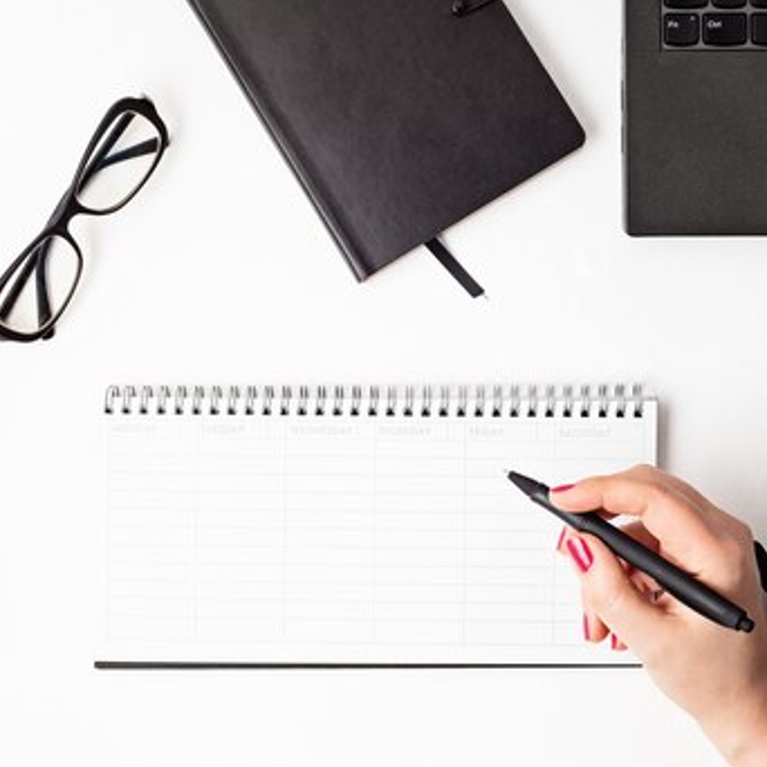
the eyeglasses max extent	13.5 cm
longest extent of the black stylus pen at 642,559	12.0 cm
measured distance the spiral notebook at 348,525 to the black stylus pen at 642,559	15.3 cm
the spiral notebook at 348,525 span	26.6 cm
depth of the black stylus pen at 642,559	60.2 cm
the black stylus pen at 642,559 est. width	0.9 cm
